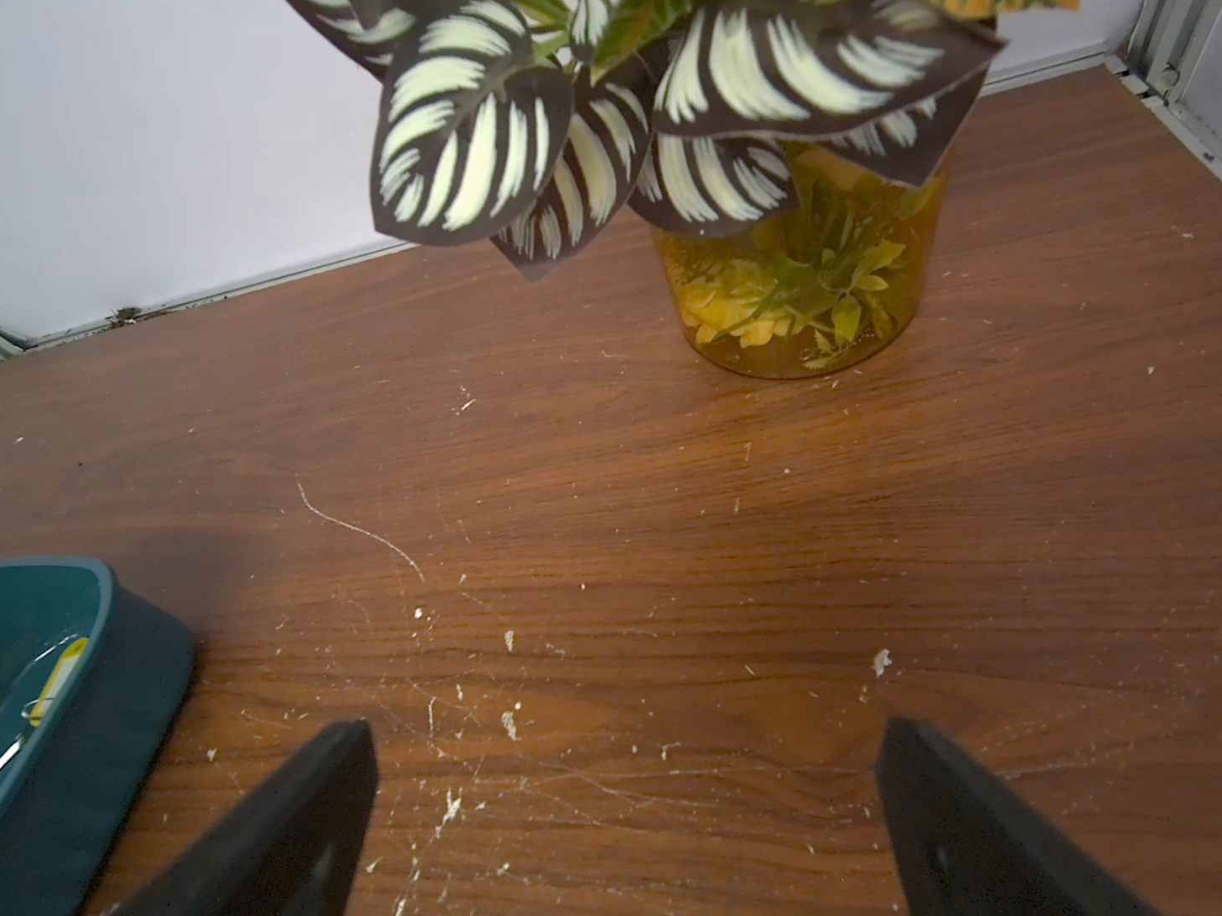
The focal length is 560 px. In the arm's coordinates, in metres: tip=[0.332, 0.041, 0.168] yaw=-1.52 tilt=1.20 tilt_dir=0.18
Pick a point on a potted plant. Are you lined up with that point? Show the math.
Potted plant: at (749, 88)
Going straight down, the gripper lands at: (752, 872)
Error right in the image: about 0.040 m
Error up in the image: about 0.093 m
Image right, in the arm's axes = (cos(yaw), sin(yaw)) = (cos(-1.52), sin(-1.52)) = (0.051, -0.999)
Image up, in the arm's axes = (-sin(yaw), cos(yaw)) = (0.999, 0.051)
Move = error right * image right + error up * image up = 0.040 * (0.051, -0.999) + 0.093 * (0.999, 0.051) = (0.095, -0.035) m
New position = tip + move = (0.332, 0.041) + (0.095, -0.035) = (0.427, 0.006) m
Distance to move = sqrt(0.095^2 + (-0.035)^2) = 0.101 m
Lined up (within 0.02 m)? 0.101 >= 0.02, so no
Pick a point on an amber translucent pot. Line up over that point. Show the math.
Amber translucent pot: at (793, 295)
Going straight down, the gripper lands at: (752, 872)
Error right in the image: about 0.061 m
Error up in the image: about 0.206 m
Image right, in the arm's axes = (cos(yaw), sin(yaw)) = (cos(-1.52), sin(-1.52)) = (0.051, -0.999)
Image up, in the arm's axes = (-sin(yaw), cos(yaw)) = (0.999, 0.051)
Move = error right * image right + error up * image up = 0.061 * (0.051, -0.999) + 0.206 * (0.999, 0.051) = (0.209, -0.050) m
New position = tip + move = (0.332, 0.041) + (0.209, -0.050) = (0.541, -0.009) m
Distance to move = sqrt(0.209^2 + (-0.050)^2) = 0.215 m
Already lined up (within 0.02 m)? 0.215 >= 0.02, so no
